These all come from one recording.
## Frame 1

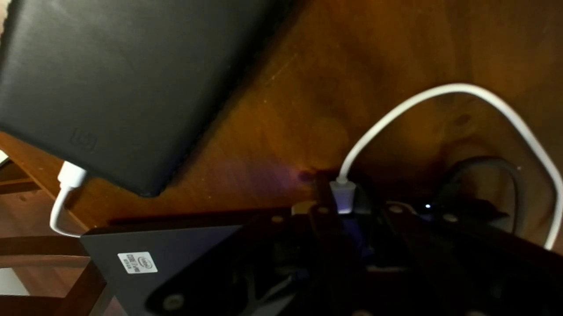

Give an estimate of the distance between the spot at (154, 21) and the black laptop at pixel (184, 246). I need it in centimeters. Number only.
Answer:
11.4
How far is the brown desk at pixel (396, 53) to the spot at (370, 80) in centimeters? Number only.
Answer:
1.5
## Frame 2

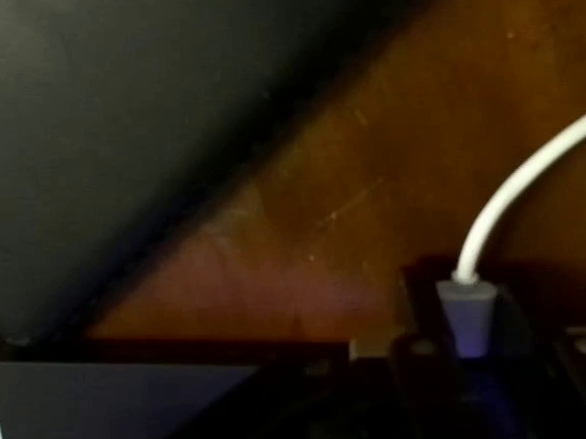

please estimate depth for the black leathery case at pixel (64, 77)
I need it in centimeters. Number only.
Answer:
14.2
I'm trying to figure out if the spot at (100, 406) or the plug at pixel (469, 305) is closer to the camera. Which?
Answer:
plug at pixel (469, 305)
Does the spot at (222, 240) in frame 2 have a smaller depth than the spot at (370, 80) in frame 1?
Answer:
no
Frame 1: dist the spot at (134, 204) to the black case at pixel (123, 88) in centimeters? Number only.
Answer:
7.3
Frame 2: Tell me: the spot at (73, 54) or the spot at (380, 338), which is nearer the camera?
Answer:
spot at (73, 54)
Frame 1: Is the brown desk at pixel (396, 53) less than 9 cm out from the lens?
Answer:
no
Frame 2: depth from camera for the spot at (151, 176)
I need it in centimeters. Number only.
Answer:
14.9
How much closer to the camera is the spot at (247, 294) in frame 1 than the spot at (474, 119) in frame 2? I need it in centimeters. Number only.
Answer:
5.4
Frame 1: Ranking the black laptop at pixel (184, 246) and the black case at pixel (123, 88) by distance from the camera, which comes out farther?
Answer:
black laptop
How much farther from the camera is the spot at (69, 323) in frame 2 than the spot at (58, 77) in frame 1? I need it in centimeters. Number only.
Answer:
4.3
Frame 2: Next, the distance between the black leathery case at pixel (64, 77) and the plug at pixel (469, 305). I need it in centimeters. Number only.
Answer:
9.0
